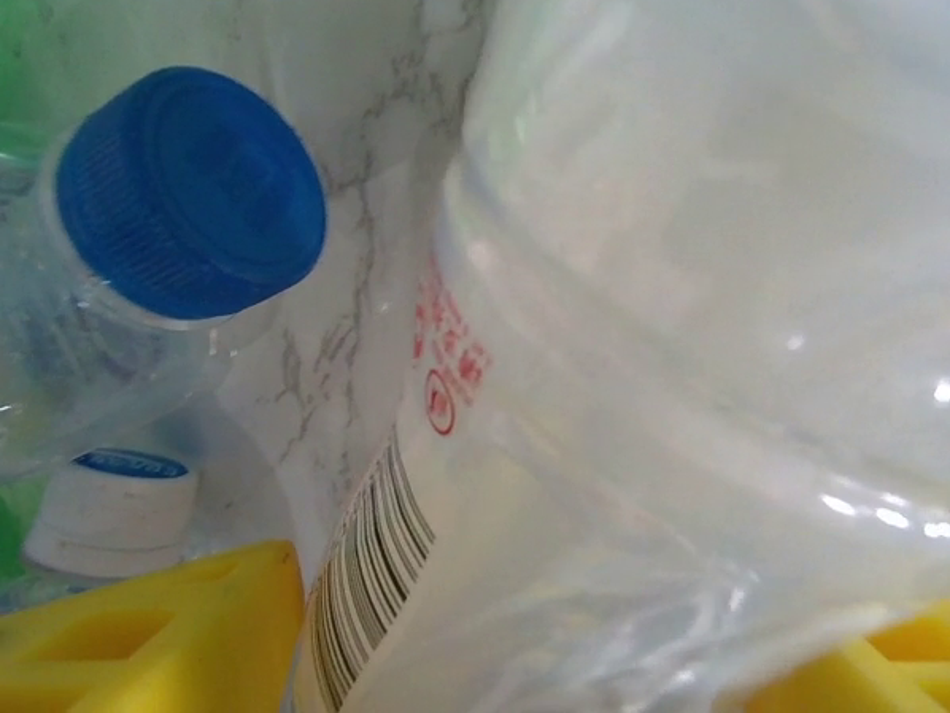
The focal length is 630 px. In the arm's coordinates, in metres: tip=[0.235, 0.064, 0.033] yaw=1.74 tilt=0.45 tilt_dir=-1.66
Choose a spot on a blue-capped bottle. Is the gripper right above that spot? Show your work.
Blue-capped bottle: pixel (191, 189)
Spot straight below the gripper: (566, 502)
Error right in the image ≈ -0.037 m
Error up in the image ≈ 0.057 m
Image right, in the arm's axes = (cos(yaw), sin(yaw)) = (cos(1.74), sin(1.74)) = (-0.168, 0.986)
Image up, in the arm's axes = (-sin(yaw), cos(yaw)) = (-0.986, -0.168)
Move = error right · image right + error up · image up = -0.037 · (-0.168, 0.986) + 0.057 · (-0.986, -0.168) = (-0.050, -0.046) m
Target = tip + move = (0.235, 0.064) + (-0.050, -0.046) = (0.185, 0.018) m
Distance to move = √((-0.050)² + (-0.046)²) = 0.068 m
Lined up (within 0.02 m)? 0.068 ≥ 0.02, so no
